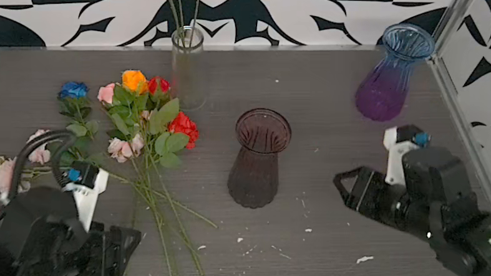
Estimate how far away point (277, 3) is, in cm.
118.6
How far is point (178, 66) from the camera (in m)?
1.044
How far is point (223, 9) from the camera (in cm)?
119.4
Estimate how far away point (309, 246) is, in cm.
91.9
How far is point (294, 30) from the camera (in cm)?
125.9
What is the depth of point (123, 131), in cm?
100.8
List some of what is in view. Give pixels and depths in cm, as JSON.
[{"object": "blue purple glass vase", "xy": [383, 93], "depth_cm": 105.0}]
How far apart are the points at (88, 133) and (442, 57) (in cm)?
95.5
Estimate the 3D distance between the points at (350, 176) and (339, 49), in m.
0.641
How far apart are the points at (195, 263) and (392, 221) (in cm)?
38.4
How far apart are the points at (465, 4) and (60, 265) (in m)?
1.097
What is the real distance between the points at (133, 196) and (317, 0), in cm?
66.2
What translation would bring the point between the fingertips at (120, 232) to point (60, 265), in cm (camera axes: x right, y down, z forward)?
-4.8, -0.2, -14.4
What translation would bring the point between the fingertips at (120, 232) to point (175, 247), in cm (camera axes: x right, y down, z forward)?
7.4, 8.7, 20.3
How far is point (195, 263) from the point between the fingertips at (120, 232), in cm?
24.2
